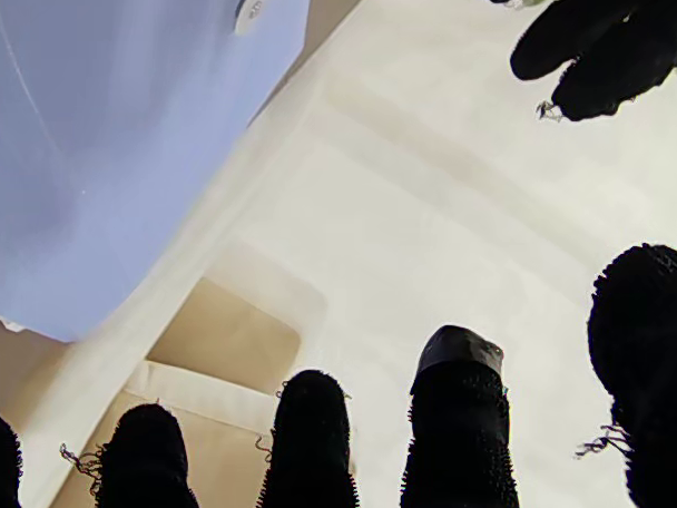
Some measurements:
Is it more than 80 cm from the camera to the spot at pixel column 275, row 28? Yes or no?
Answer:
no
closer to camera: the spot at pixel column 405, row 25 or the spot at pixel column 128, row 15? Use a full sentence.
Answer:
Weighing the spot at pixel column 405, row 25 against the spot at pixel column 128, row 15 for camera distance, the nearer is the spot at pixel column 128, row 15.
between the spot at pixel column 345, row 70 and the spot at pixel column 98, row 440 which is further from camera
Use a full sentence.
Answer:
Comparing the spot at pixel column 345, row 70 with the spot at pixel column 98, row 440, the object at greater depth is the spot at pixel column 345, row 70.
